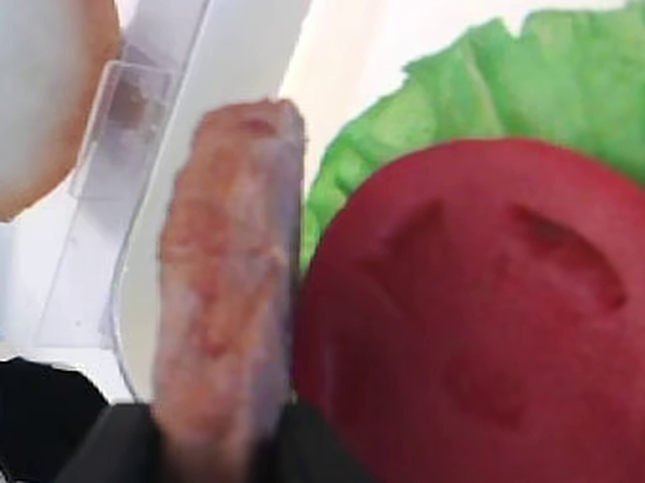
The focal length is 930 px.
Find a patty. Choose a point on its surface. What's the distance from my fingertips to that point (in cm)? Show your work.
Where the fingertips would meet: pixel (209, 464), depth ≈ 12.2 cm
Patty: pixel (217, 362), depth ≈ 10.6 cm
Forward = object depth − fingertip depth = 10.6 − 12.2 = -1.6 cm
Right of the fingertips ≈ 0.1 cm
Down from the fingertips ≈ -1.5 cm
Distance = √(forward² + right² + down²) = √((-1.6)² + 0.1² + (-1.5)²) = 2.2 cm
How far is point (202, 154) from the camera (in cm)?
12.1
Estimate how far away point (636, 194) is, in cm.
13.5
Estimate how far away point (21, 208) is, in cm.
28.0
